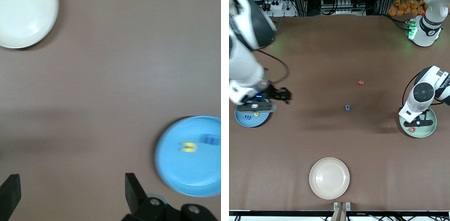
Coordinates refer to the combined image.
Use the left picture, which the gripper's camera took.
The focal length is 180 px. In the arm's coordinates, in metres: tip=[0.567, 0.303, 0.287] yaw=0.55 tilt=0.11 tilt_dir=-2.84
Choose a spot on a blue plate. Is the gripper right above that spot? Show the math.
Blue plate: at (213, 175)
Going straight down, the gripper lands at: (91, 124)
Error right in the image: about 0.301 m
Error up in the image: about -0.127 m
Image right, in the arm's axes = (cos(yaw), sin(yaw)) = (cos(0.55), sin(0.55)) = (0.853, 0.523)
Image up, in the arm's axes = (-sin(yaw), cos(yaw)) = (-0.523, 0.853)
Move = error right * image right + error up * image up = 0.301 * (0.853, 0.523) + (-0.127) * (-0.523, 0.853) = (0.323, 0.049) m
Goal = tip + move = (0.567, 0.303) + (0.323, 0.049) = (0.890, 0.352) m
Distance to move = sqrt(0.323^2 + 0.049^2) = 0.327 m
Lined up (within 0.02 m)? 0.327 >= 0.02, so no
